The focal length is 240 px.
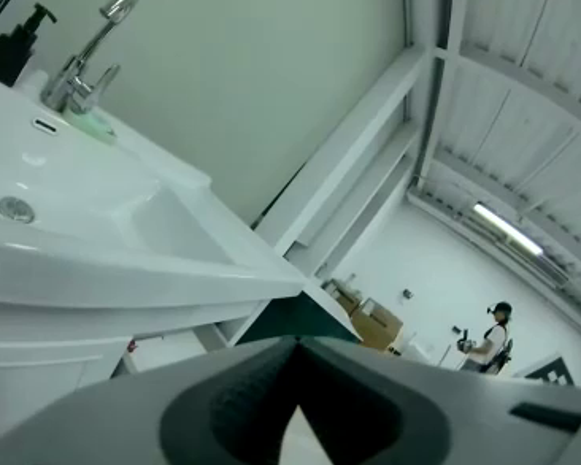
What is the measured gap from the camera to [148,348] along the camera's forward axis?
0.41 meters

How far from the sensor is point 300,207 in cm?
155.4

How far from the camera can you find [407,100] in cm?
212.4

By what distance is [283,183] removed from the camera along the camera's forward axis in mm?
1565

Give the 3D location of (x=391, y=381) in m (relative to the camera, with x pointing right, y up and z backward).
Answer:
(0.031, -0.048, -0.066)

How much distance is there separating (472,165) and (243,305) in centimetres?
354.6

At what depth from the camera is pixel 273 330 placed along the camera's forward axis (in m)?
1.14

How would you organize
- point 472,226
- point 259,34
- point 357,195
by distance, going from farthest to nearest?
1. point 472,226
2. point 357,195
3. point 259,34

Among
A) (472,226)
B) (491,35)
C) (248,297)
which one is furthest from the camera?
(472,226)

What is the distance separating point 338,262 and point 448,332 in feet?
8.86

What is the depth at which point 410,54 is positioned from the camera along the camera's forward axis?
4.807 feet

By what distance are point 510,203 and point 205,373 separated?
3.76 m

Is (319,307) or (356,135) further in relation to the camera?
(356,135)

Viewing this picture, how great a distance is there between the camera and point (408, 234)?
13.760ft

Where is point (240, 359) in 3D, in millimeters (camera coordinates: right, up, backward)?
(-19, -49, -85)

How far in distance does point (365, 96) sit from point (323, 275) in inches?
92.91

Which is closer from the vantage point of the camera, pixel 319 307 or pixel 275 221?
pixel 319 307

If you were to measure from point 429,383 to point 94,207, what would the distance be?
603 millimetres

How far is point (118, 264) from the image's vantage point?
156 millimetres

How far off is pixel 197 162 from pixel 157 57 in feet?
1.50

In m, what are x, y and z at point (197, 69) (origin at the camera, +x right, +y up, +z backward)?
(-0.329, 0.566, -0.704)

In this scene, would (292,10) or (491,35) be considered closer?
(292,10)

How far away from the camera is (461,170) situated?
2744mm
